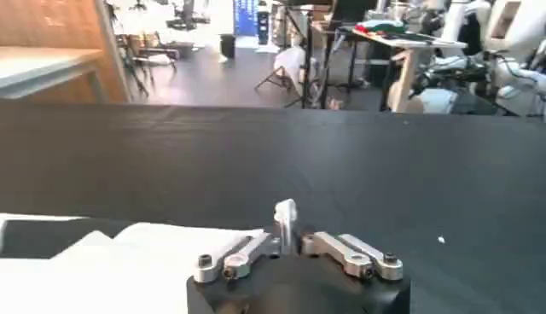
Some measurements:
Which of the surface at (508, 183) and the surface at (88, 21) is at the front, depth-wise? the surface at (508, 183)
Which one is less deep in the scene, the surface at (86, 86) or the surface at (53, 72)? the surface at (53, 72)
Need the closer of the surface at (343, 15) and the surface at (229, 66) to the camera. the surface at (343, 15)
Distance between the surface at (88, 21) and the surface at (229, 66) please 339 centimeters
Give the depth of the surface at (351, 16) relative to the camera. 300 centimeters
